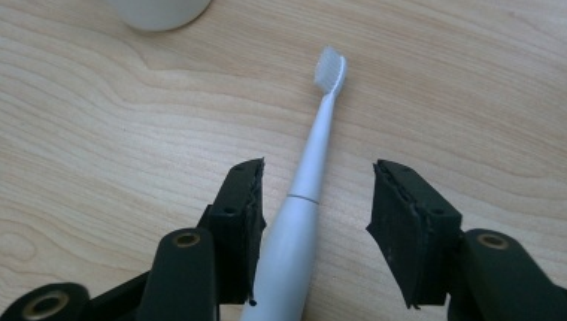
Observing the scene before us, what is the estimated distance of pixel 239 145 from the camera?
0.177 meters

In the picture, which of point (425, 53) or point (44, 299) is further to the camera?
point (425, 53)

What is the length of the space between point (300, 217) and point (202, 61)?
0.114 meters

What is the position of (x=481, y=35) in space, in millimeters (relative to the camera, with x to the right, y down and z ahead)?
(115, -73, 185)

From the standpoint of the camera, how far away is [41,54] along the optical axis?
211 millimetres

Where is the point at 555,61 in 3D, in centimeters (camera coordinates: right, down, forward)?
(15.0, -5.4, 17.5)

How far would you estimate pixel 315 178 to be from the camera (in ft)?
0.508

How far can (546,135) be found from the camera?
16.2 centimetres

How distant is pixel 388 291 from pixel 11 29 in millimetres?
283

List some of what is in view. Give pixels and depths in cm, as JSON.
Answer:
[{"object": "white mug", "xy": [155, 2], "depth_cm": 18.4}, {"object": "toothbrush", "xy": [302, 202], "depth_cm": 14.9}]

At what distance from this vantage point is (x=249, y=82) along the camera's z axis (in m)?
0.189

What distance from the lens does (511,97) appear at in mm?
171

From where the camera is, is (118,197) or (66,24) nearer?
(118,197)

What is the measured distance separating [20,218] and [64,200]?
0.081ft

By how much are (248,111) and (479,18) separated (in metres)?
0.147

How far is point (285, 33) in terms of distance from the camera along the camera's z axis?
0.198 m

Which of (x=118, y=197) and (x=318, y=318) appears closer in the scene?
(x=318, y=318)

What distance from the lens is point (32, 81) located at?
204mm
